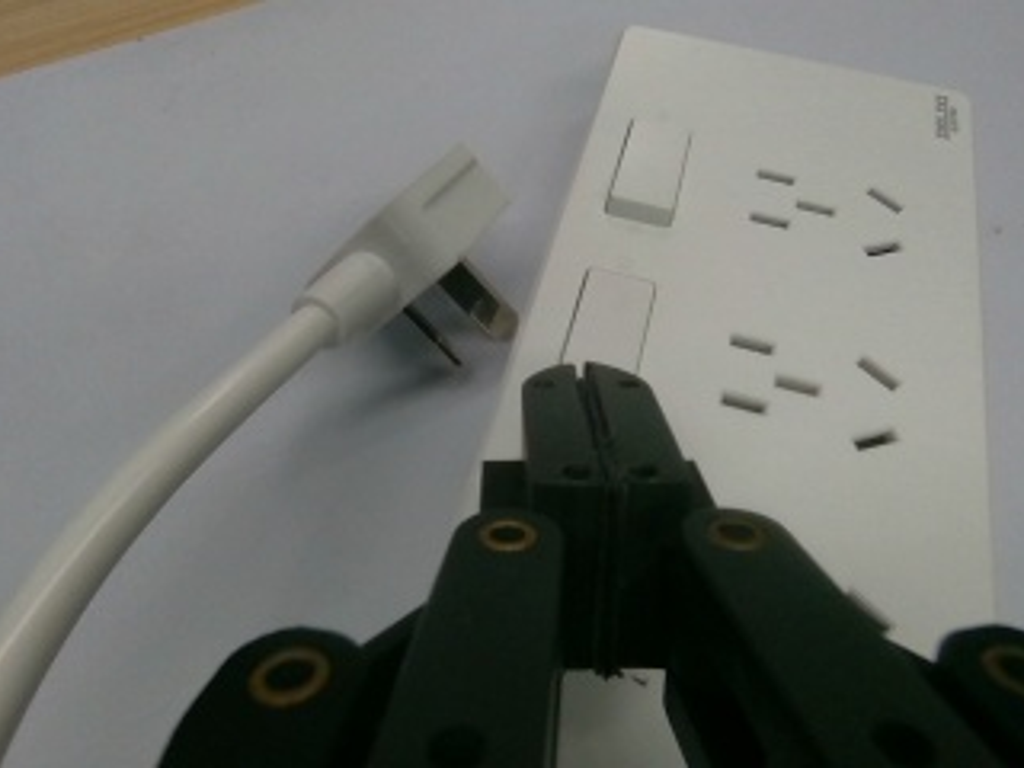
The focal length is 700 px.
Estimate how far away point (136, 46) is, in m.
0.203
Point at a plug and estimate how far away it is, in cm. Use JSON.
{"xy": [401, 257], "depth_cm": 12.4}
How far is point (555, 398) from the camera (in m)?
0.095
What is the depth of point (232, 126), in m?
0.188
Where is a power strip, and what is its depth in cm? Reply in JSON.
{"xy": [760, 273], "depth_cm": 13.7}
